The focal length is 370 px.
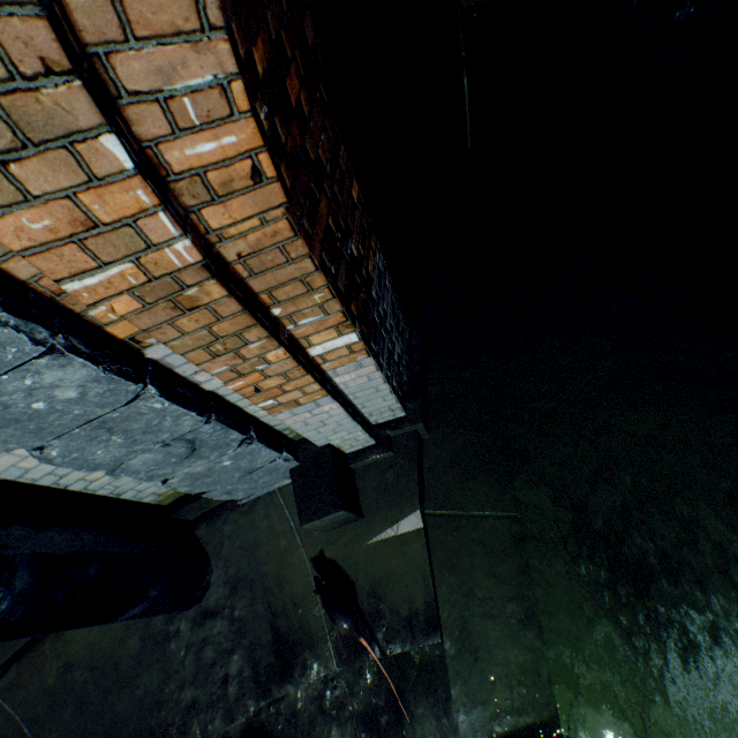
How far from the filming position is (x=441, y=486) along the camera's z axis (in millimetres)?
3064

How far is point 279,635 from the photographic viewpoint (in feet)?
9.10

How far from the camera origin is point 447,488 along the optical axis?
10.0 feet

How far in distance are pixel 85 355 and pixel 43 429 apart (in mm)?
479

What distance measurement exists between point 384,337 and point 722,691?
9.84 feet

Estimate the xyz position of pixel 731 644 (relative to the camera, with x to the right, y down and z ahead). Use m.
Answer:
(2.28, 1.73, 2.32)

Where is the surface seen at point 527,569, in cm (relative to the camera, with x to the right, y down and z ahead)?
(116, 146, 269)

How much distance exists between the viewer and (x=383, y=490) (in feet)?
9.37

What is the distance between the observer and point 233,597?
9.62ft

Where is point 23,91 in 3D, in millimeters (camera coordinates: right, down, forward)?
(-674, -541, 720)

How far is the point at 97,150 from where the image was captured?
834 millimetres

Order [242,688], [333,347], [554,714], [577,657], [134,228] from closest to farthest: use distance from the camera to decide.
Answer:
[134,228] < [333,347] < [554,714] < [577,657] < [242,688]

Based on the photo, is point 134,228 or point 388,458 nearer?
point 134,228

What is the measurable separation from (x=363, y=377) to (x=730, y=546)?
109 inches

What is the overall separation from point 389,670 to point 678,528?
2.30m

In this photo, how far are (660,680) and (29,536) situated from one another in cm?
377

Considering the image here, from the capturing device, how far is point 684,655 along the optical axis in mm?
2361

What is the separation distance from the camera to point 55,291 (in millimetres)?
1246

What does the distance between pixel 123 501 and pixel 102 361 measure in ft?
5.61

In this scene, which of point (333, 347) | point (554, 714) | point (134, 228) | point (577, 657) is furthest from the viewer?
point (577, 657)

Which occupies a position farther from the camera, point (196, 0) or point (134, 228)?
point (134, 228)

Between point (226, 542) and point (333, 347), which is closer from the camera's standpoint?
point (333, 347)

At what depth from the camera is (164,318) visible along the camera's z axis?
52.1 inches
